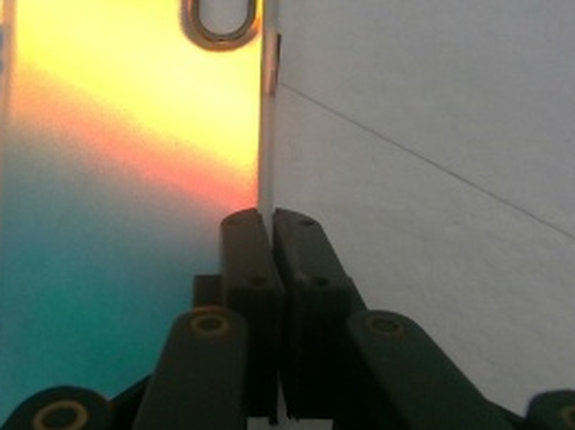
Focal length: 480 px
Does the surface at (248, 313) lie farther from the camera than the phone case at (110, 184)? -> no
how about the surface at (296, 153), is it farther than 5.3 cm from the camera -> yes
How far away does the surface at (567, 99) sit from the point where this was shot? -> 11.5 cm
